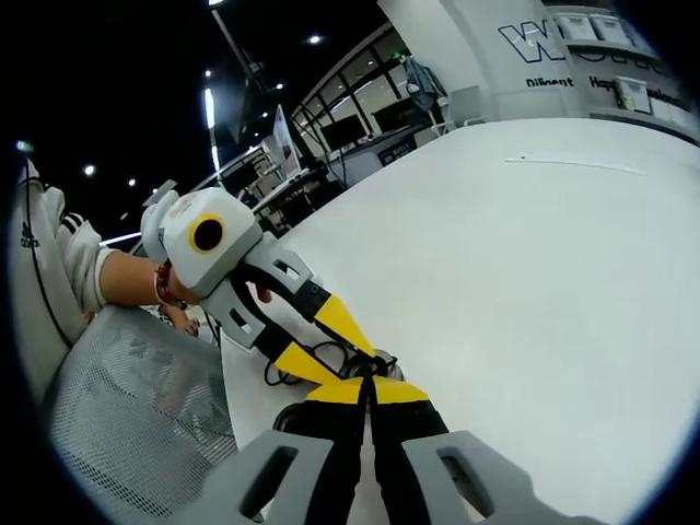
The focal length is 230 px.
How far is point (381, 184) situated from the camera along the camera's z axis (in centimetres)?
56.1

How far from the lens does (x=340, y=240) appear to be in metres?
0.384

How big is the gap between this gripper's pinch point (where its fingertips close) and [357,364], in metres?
0.018

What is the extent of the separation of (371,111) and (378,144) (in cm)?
230.6

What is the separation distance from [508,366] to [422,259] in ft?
0.476

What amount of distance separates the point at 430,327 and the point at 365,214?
11.79 inches

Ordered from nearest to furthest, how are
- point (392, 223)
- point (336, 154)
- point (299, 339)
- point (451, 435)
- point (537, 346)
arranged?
point (451, 435), point (537, 346), point (299, 339), point (392, 223), point (336, 154)

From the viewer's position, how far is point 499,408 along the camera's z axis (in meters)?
0.093

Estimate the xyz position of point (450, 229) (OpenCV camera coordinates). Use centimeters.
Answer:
(10.6, -4.7, 25.6)

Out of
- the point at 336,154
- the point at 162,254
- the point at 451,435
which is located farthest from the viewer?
the point at 336,154

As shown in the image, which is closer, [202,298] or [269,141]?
[202,298]

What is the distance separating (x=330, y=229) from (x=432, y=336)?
0.344 metres

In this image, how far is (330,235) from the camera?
425 mm

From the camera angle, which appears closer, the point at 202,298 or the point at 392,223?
the point at 202,298

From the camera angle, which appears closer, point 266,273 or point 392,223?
point 266,273

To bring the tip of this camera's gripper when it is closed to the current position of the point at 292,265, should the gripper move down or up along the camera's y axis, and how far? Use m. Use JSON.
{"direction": "up", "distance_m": 0.065}

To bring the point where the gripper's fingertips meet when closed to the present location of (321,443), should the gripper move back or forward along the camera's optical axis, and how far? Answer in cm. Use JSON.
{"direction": "back", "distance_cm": 7.3}

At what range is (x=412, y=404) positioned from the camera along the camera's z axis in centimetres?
7.8

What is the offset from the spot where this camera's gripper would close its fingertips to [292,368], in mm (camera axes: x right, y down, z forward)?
(-47, 0, 6)

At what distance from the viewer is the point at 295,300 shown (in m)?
0.153

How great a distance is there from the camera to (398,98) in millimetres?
2868

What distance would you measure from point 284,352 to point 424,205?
0.972 ft

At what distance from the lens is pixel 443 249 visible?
231 millimetres

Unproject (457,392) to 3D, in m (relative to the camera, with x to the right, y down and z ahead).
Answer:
(0.058, 0.073, 0.115)

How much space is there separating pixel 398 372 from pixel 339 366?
0.057 metres

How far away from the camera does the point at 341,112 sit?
393.9 cm

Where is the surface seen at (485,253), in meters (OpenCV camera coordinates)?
(0.117, -0.015, 0.195)
